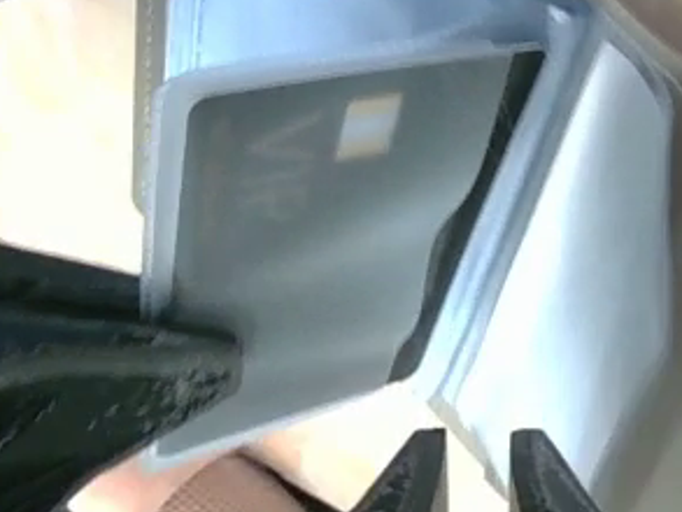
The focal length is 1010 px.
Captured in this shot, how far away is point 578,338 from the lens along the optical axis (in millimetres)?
179

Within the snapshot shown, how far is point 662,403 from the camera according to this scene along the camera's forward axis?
0.575ft

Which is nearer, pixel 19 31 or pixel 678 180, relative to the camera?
pixel 678 180

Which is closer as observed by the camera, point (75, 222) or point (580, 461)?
point (580, 461)

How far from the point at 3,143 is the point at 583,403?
0.526 feet

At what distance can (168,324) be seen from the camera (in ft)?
0.49

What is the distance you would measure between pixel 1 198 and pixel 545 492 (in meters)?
0.21

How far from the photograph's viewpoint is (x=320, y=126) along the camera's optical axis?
0.449 feet

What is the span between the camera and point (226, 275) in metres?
0.15

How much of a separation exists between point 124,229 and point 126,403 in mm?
111

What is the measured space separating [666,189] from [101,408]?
0.293 ft

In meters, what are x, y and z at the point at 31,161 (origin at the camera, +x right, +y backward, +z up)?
(-0.074, -0.264, 0.023)

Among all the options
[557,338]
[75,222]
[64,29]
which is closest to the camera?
[557,338]

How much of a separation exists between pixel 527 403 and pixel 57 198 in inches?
5.26

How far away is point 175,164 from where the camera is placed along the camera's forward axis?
12.9cm

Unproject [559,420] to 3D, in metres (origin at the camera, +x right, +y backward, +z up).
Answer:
(0.043, -0.193, -0.032)

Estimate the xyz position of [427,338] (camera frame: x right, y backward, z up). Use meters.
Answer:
(0.017, -0.197, -0.016)

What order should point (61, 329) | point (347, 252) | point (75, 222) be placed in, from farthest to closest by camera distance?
point (75, 222)
point (347, 252)
point (61, 329)

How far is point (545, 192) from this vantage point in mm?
167

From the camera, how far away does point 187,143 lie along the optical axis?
12.7 centimetres

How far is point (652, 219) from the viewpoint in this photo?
0.514 ft

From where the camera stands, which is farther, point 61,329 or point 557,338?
point 557,338
